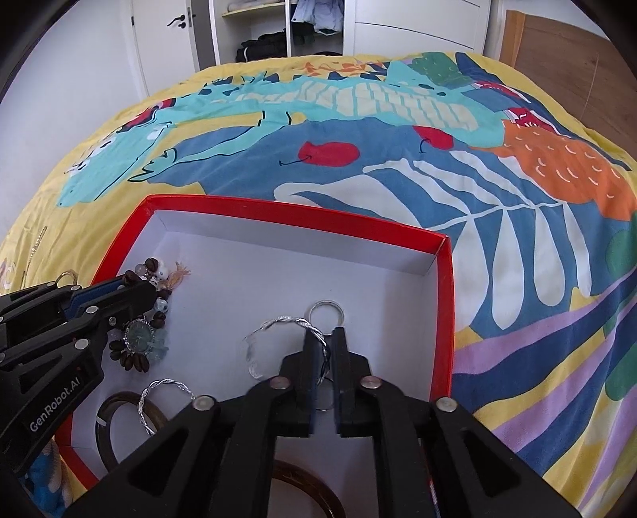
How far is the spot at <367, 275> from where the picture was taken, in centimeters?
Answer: Roughly 14.5 cm.
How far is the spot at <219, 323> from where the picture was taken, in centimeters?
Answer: The spot at <219, 323> sits about 13.4 cm away.
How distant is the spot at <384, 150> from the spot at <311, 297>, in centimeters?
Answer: It comes to 17.6 cm.
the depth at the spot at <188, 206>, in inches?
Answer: It's 5.6 in away.
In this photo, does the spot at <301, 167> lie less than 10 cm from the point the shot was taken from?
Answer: Nope.
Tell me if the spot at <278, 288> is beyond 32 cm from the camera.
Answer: Nope.
